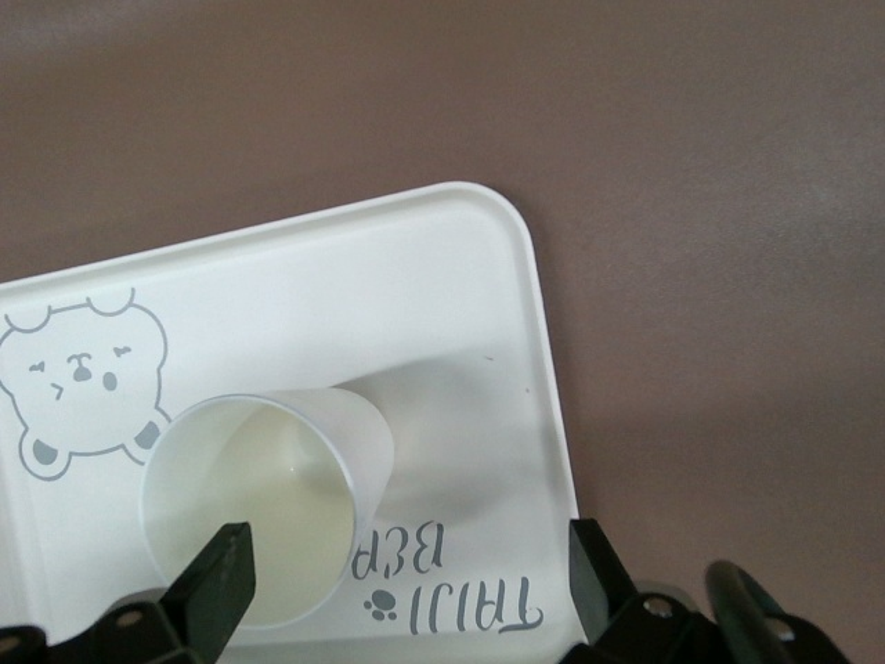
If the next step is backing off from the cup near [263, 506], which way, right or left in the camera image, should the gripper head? right
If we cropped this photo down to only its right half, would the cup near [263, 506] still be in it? no
